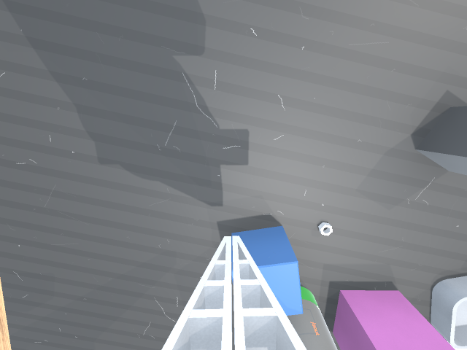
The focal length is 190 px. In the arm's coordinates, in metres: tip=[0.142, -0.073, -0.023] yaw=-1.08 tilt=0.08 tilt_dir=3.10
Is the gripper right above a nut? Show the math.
Nut: pixel (327, 230)
Spot straight below the gripper: (233, 212)
Offset right in the image ≈ 0.083 m
Offset up in the image ≈ -0.016 m
Image right, in the arm's axes = (cos(yaw), sin(yaw)) = (cos(-1.08), sin(-1.08)) = (0.471, -0.882)
Image up, in the arm's axes = (-sin(yaw), cos(yaw)) = (0.882, 0.471)
Move = offset right × image right + offset up × image up = 0.083 × (0.471, -0.882) + (-0.016) × (0.882, 0.471) = (0.025, -0.081) m
Target = tip + move = (0.142, -0.073) + (0.025, -0.081) = (0.167, -0.154) m
Length of the move = √(0.025² + (-0.081)²) = 0.085 m
Lined up (within 0.02 m)? 0.085 ≥ 0.02, so no
